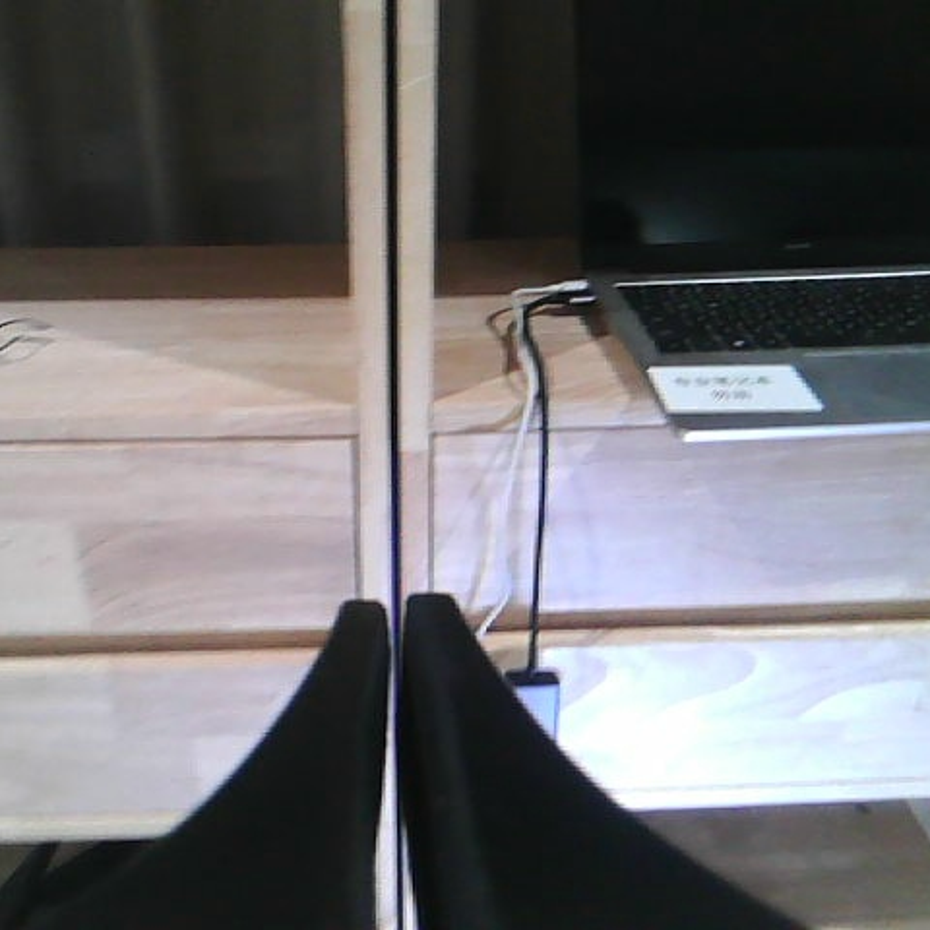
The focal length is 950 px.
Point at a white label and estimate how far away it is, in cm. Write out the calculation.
Pixel: (692, 388)
Endpoints: (658, 390), (809, 388)
Span in the image = sqrt((809 - 658)^2 + (390 - 388)^2) = 151 px
Real span: about 8.1 cm
Distance = focal length * real span / span in the image = 950 * 8.1 / 151 = 51.0 cm
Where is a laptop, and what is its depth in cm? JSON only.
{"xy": [795, 163], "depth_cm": 67.7}
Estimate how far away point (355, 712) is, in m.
0.088
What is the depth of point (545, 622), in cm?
61.3
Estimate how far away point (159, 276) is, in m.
0.731
